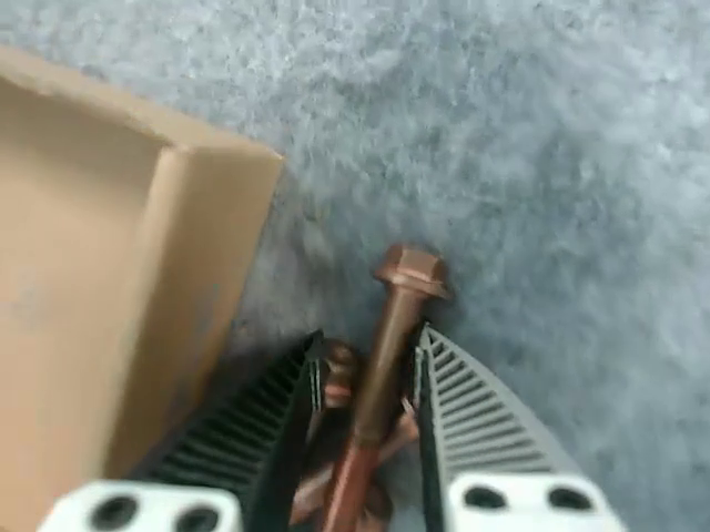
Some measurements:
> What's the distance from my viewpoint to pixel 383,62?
The range from the camera to pixel 383,62 is 123 mm.
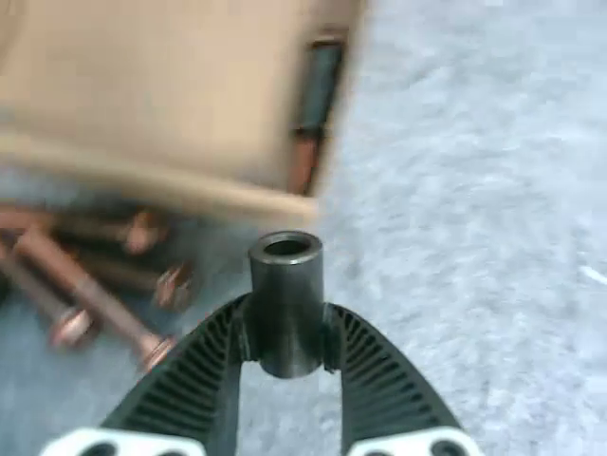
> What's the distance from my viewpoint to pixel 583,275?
The range from the camera to pixel 583,275 is 177 mm.
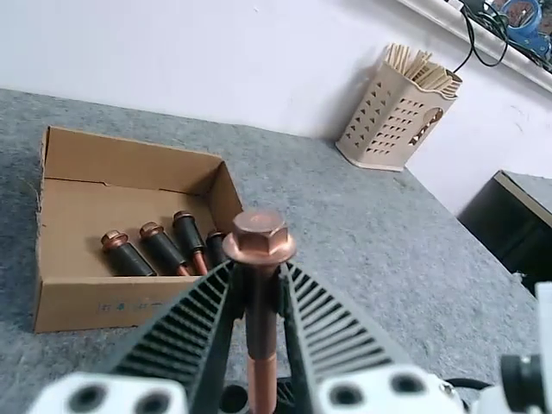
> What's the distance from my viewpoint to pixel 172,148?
The range from the camera to pixel 172,148 is 357 mm.
